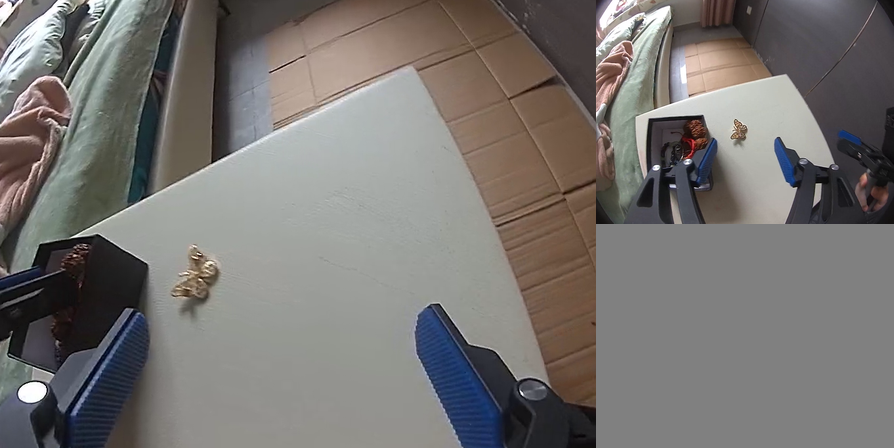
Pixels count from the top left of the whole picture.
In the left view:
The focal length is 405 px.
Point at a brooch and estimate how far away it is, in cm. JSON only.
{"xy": [194, 280], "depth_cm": 29.2}
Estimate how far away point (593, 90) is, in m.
0.57
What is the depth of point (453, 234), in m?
0.21
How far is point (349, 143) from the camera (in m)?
0.29
